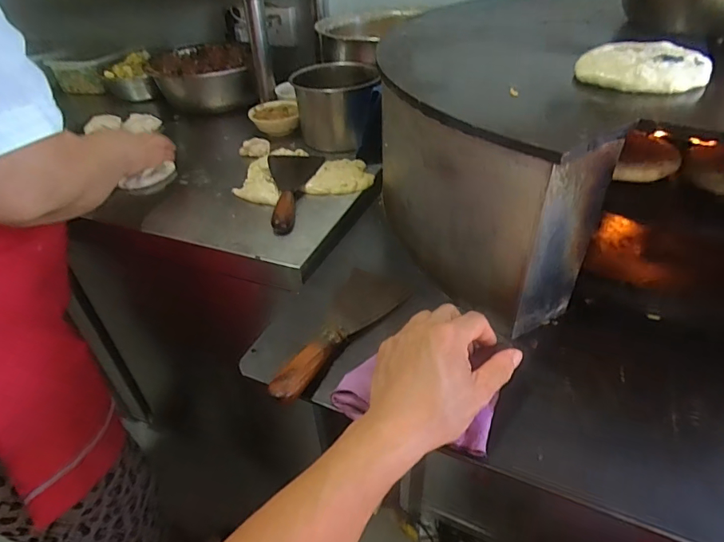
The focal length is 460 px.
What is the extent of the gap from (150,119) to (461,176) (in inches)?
27.36

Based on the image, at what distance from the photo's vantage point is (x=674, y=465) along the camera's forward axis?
347 millimetres

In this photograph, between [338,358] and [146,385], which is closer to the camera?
[338,358]

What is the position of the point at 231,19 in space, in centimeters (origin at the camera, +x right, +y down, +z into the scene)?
(-28.8, -55.4, 101.8)

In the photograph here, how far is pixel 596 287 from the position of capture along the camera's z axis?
0.489 m

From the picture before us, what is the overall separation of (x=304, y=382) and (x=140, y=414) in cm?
76.9

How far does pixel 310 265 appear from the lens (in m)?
0.545

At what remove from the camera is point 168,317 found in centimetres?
98.1

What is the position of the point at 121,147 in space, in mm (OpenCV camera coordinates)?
(-296, -152, 570)

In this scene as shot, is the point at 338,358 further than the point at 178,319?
No

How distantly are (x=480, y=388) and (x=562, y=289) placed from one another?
0.151m

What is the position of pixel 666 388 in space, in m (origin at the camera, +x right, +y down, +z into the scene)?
(0.259, 0.100, 0.394)

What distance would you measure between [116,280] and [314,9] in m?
0.675

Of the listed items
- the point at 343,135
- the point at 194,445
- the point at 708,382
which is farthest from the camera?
the point at 194,445

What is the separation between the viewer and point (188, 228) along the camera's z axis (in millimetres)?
594

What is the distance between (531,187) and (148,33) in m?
1.472

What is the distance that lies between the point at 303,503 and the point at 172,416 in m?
0.893

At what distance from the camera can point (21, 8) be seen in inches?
41.87

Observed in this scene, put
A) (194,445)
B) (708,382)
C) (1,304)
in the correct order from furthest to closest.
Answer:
(194,445), (1,304), (708,382)

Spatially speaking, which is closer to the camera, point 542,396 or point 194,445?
point 542,396

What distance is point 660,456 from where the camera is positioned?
35.1 centimetres

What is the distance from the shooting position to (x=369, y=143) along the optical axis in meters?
0.695

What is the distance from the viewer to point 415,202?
49.7 centimetres
